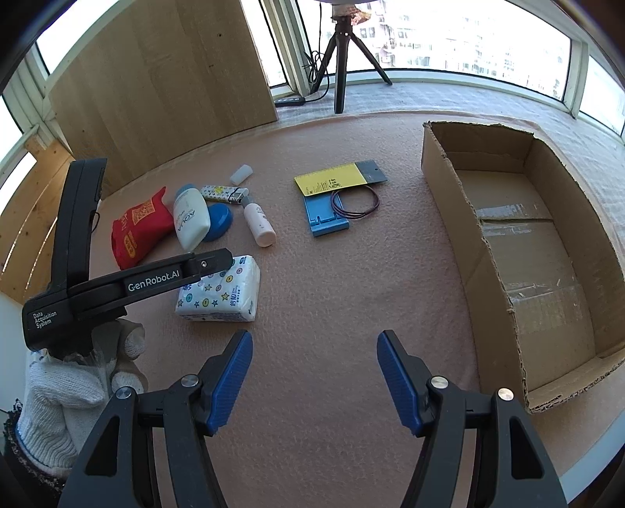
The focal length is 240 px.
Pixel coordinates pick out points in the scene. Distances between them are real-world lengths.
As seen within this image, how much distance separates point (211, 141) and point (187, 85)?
0.433 ft

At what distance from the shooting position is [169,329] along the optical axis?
0.21 meters

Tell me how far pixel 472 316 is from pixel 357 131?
0.939 ft

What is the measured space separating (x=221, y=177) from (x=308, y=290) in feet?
0.76

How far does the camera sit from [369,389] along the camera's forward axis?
0.15 metres

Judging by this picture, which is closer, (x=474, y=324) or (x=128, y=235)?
(x=474, y=324)

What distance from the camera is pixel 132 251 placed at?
254mm

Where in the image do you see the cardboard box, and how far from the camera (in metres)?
(449, 195), 0.168 metres

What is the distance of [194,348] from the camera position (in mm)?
197

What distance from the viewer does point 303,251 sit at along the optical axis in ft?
0.72

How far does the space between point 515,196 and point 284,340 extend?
287 millimetres

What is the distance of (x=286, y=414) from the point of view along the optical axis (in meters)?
0.16

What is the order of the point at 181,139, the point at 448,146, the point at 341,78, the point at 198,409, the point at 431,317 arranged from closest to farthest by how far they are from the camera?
the point at 198,409 → the point at 431,317 → the point at 448,146 → the point at 341,78 → the point at 181,139

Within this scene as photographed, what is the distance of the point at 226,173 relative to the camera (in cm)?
31.7

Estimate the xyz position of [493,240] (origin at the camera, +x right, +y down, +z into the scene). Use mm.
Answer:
(166, -28, 178)

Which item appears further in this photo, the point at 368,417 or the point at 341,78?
the point at 341,78

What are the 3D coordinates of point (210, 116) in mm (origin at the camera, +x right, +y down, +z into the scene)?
(-193, -288, 355)

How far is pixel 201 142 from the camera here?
0.39 m
